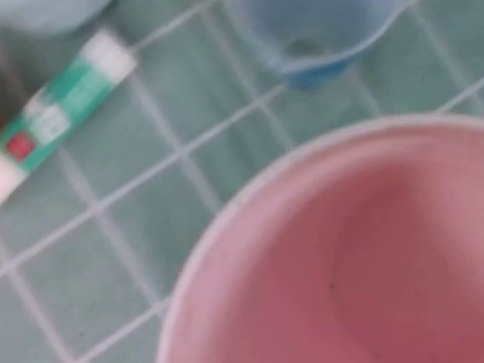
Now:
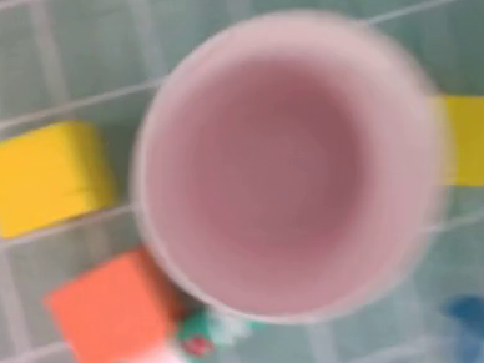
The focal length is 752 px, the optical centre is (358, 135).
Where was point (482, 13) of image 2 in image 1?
out of view
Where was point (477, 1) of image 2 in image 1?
out of view
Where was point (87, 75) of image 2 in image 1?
out of view
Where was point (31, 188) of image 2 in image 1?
out of view
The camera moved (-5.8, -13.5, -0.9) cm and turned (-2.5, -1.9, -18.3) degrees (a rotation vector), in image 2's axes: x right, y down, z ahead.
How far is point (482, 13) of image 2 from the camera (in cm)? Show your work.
Same point in image 1: out of view, so can't triangulate
Depth by eye ≈ 36.4 cm
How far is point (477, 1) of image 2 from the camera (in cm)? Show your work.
Same point in image 1: out of view, so can't triangulate
Depth by eye ≈ 36.4 cm
